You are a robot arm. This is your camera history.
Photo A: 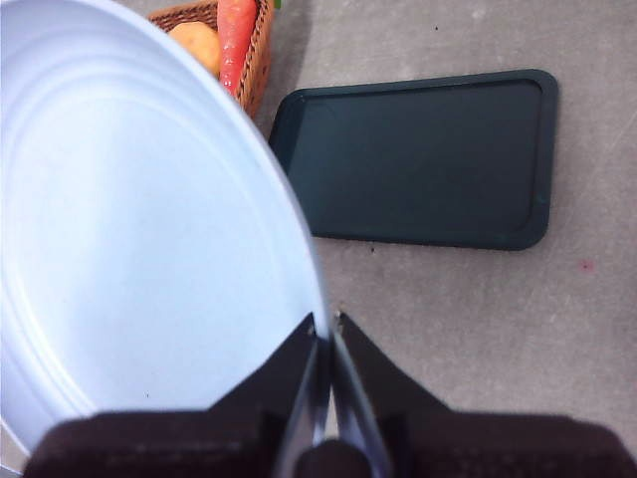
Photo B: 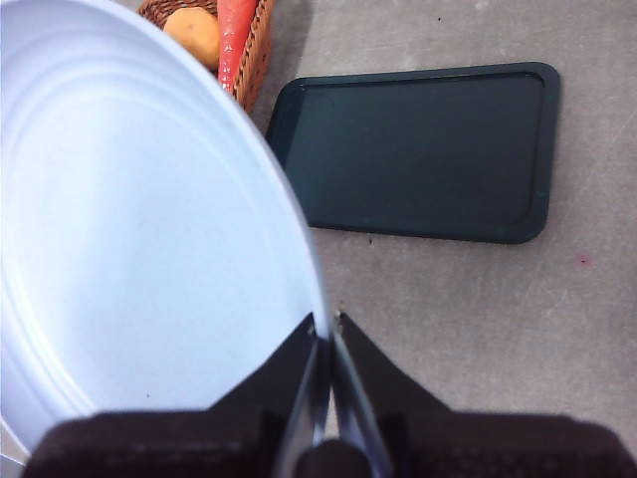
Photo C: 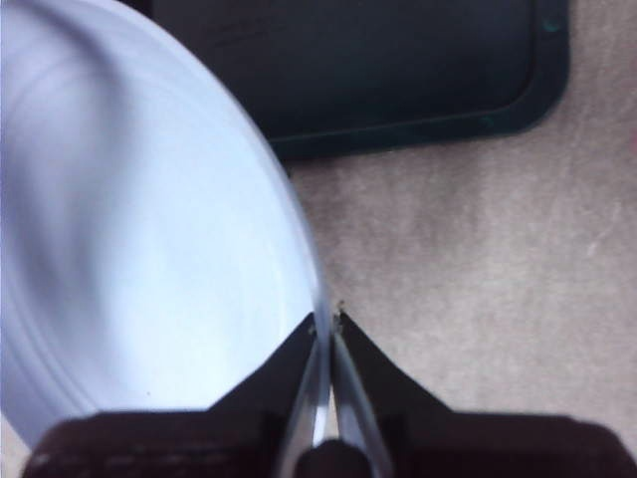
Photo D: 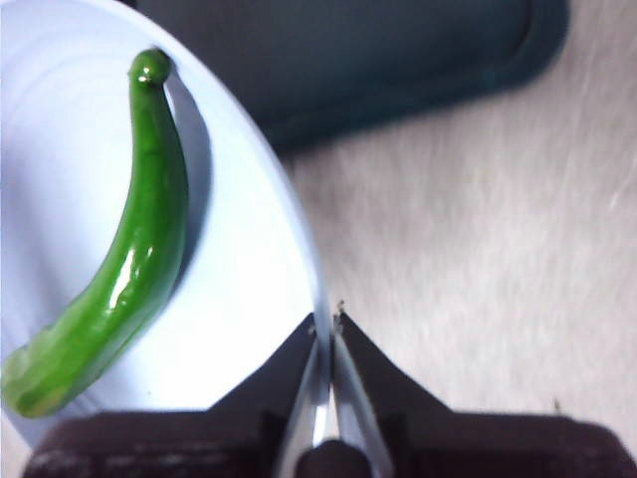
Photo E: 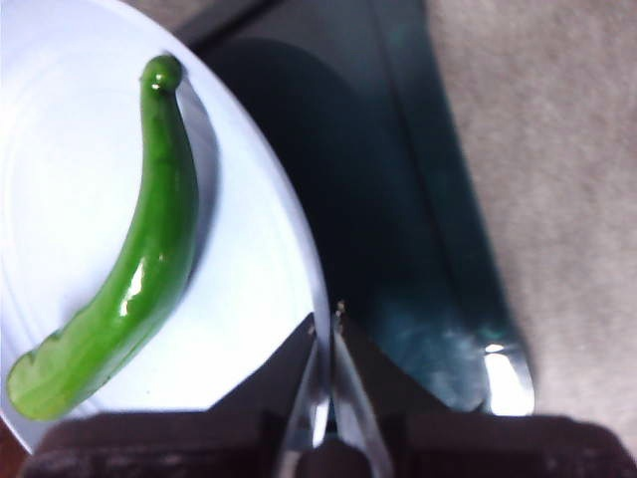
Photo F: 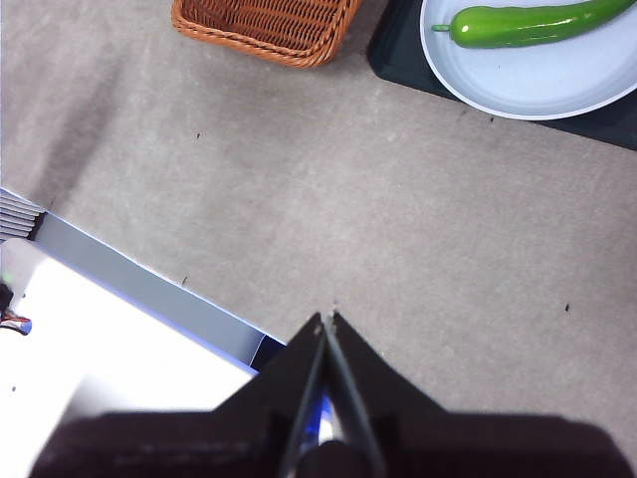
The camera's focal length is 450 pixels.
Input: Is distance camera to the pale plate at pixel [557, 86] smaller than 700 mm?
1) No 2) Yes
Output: 2) Yes
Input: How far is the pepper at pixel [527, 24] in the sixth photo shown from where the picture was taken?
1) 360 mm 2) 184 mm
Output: 1) 360 mm
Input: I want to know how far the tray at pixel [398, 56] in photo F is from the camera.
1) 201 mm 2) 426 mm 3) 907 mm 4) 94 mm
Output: 2) 426 mm
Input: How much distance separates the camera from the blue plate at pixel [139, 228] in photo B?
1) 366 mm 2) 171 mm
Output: 2) 171 mm
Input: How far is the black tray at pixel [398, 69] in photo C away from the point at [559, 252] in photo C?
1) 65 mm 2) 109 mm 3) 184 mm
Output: 2) 109 mm
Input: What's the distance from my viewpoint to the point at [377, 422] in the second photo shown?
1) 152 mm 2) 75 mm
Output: 2) 75 mm
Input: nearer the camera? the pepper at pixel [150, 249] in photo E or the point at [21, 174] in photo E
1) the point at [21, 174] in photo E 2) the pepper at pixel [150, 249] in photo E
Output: 2) the pepper at pixel [150, 249] in photo E
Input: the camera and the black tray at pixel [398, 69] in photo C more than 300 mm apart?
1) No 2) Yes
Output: 1) No
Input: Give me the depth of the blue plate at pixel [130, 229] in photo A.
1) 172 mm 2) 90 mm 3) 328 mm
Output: 1) 172 mm
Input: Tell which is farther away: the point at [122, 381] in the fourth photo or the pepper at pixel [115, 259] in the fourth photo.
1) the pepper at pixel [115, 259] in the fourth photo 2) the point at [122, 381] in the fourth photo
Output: 2) the point at [122, 381] in the fourth photo
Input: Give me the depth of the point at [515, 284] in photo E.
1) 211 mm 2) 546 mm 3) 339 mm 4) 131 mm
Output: 4) 131 mm
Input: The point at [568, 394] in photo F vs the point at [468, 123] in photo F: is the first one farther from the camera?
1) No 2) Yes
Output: 1) No
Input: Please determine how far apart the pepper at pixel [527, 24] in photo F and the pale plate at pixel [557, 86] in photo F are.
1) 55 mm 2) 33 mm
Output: 1) 55 mm
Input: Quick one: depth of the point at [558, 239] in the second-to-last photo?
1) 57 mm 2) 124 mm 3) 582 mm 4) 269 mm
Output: 2) 124 mm
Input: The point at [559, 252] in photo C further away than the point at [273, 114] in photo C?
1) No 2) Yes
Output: 1) No
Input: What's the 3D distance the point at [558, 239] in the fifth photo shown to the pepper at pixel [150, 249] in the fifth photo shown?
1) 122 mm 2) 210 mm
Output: 1) 122 mm
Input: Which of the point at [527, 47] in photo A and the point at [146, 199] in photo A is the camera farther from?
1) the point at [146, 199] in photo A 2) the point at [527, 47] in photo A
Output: 2) the point at [527, 47] in photo A
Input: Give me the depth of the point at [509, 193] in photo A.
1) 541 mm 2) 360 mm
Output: 2) 360 mm
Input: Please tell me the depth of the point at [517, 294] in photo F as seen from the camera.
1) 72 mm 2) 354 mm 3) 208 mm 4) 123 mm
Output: 2) 354 mm
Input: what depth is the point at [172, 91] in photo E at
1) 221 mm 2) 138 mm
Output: 2) 138 mm
